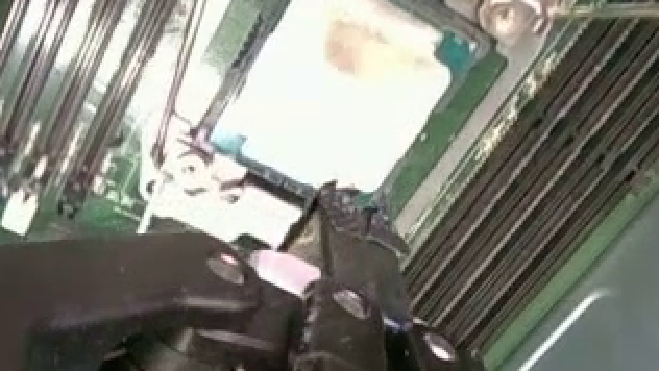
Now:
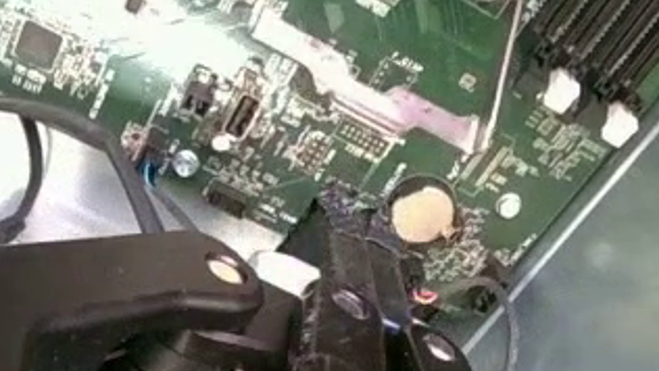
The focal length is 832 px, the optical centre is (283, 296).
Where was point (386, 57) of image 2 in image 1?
hidden
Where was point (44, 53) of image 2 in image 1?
out of view
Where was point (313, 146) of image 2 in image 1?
out of view
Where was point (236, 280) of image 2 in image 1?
on the gripper
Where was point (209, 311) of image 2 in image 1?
on the gripper
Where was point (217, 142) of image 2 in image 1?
out of view
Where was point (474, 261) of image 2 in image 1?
out of view
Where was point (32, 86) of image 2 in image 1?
out of view
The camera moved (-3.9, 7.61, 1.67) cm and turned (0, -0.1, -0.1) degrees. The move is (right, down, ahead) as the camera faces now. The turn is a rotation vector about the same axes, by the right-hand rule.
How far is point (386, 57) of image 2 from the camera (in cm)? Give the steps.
Same point in image 1: hidden, so can't triangulate
Estimated depth ~ 23.2 cm
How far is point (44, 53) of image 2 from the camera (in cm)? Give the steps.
Same point in image 1: out of view, so can't triangulate
Estimated depth ~ 23.2 cm
